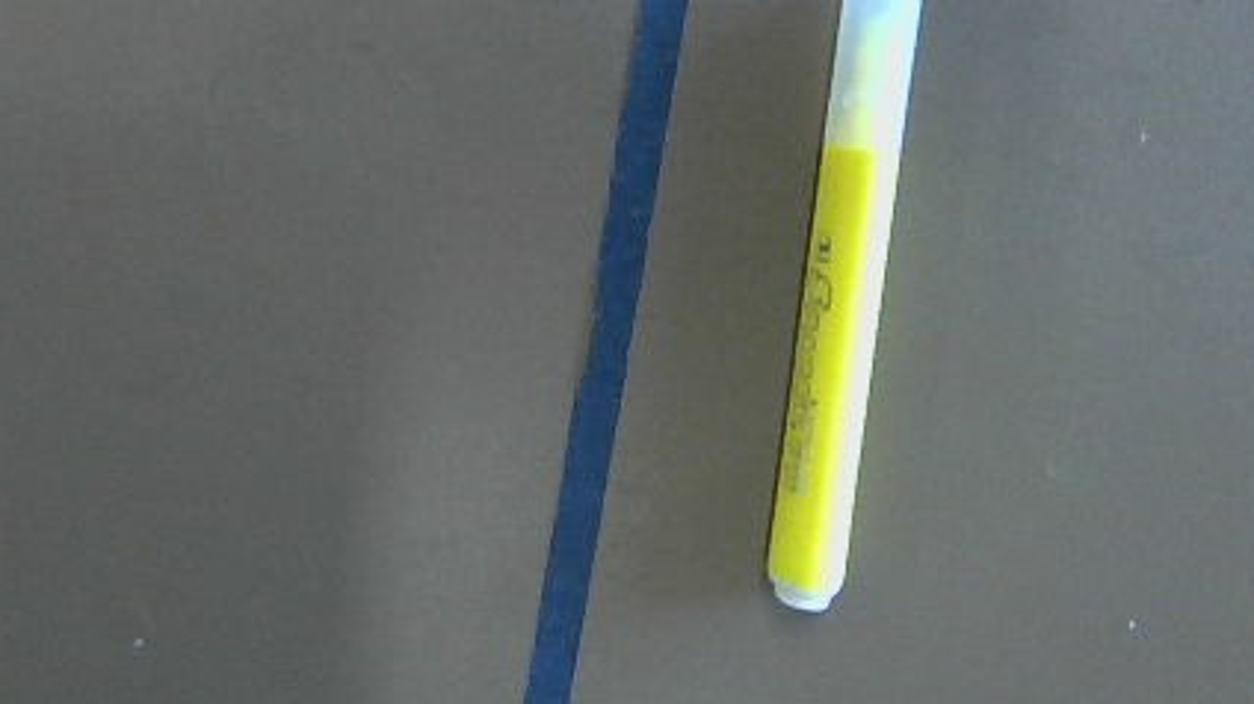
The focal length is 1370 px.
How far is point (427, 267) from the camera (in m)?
0.299
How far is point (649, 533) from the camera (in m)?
0.302
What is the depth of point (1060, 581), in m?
0.296
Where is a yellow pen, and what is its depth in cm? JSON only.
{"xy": [876, 28], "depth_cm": 27.7}
